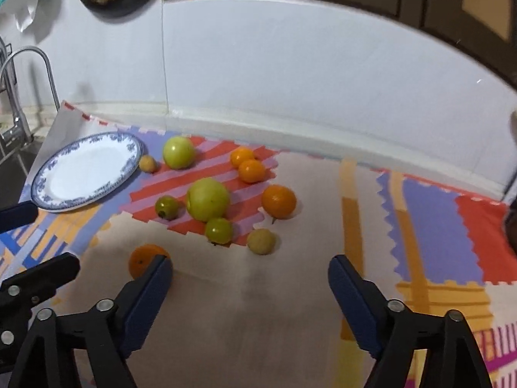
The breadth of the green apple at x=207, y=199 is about 4.6 cm.
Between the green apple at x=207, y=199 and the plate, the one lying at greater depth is the plate.
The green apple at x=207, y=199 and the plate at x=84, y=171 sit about 25.2 cm from each other.
